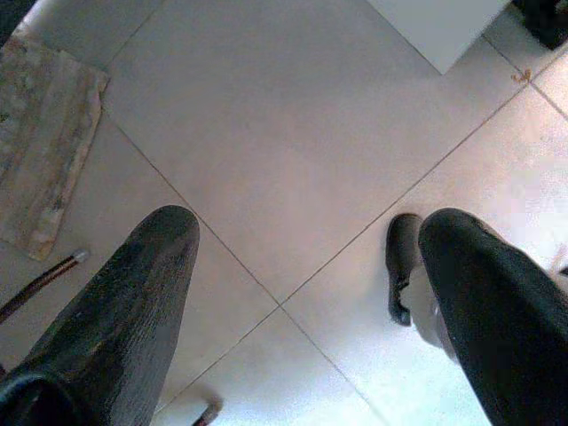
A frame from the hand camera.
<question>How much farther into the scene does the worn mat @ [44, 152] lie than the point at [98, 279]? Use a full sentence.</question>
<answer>The depth of the worn mat @ [44, 152] exceeds that of the point at [98, 279] by 0.624 m.</answer>
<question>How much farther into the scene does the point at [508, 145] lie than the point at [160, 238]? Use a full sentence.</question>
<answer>The depth of the point at [508, 145] exceeds that of the point at [160, 238] by 0.489 m.</answer>
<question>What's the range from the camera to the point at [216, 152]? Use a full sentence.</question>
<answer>The distance from the camera to the point at [216, 152] is 0.650 m.</answer>
